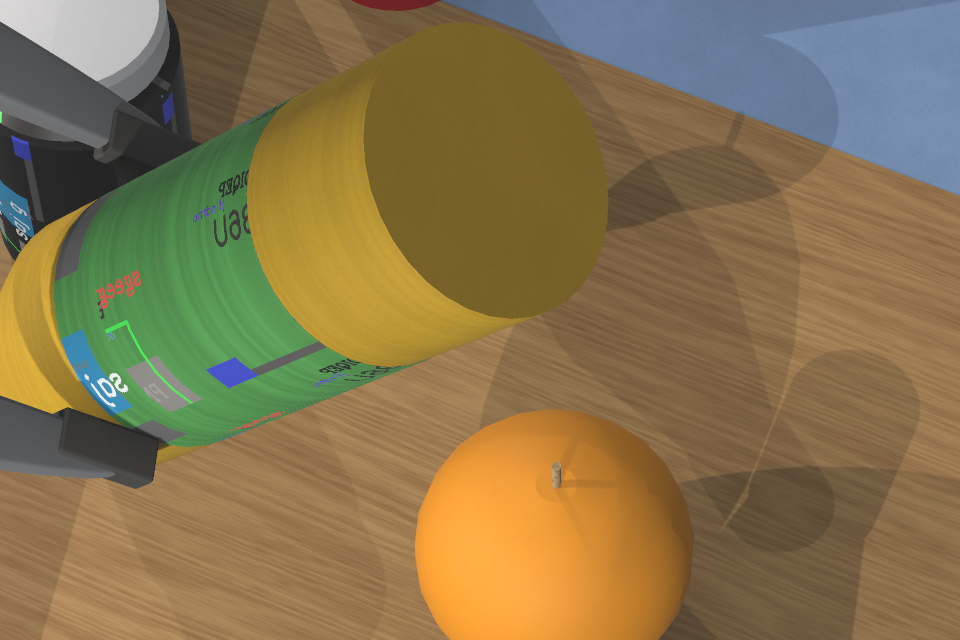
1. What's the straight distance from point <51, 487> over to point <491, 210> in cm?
Roughly 38.5 cm.
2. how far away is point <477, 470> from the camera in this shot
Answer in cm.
Roughly 94.0 cm.
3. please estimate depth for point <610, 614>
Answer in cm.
Roughly 92.9 cm.
